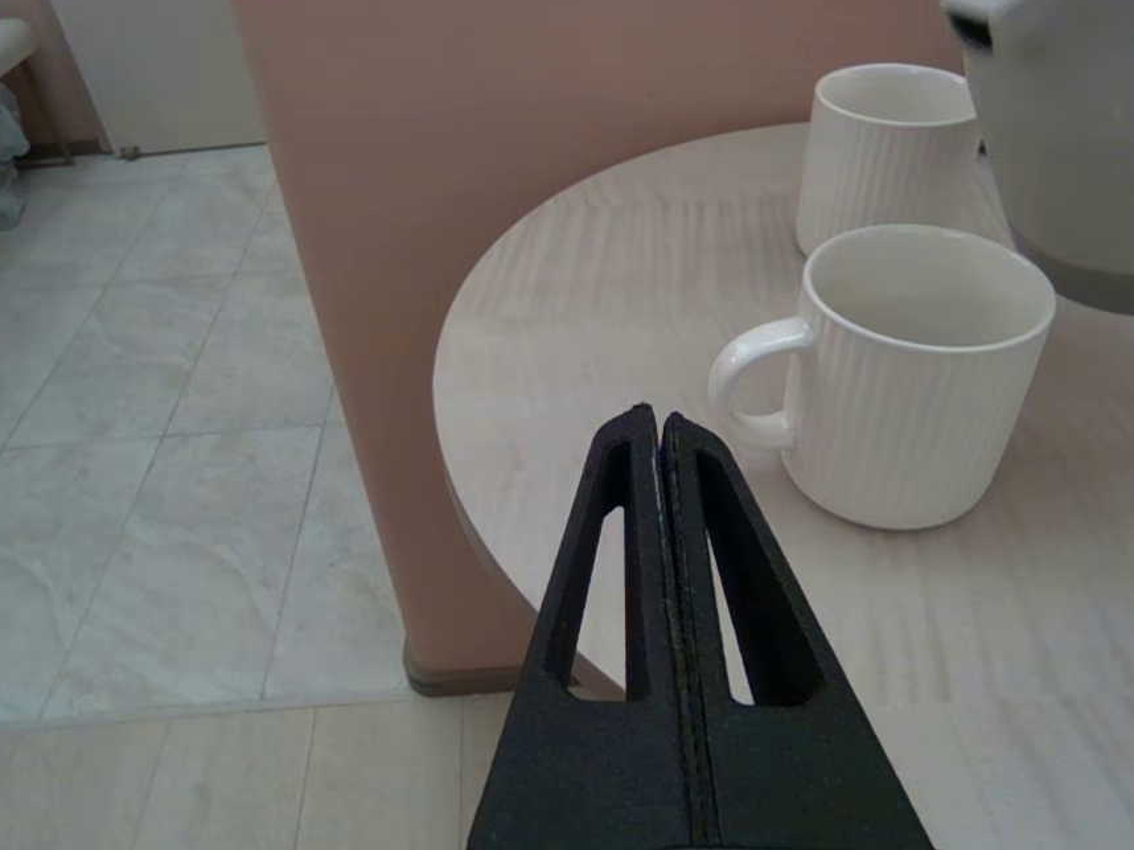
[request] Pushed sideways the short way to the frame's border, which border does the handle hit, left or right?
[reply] Right.
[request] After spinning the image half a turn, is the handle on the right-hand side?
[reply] No.
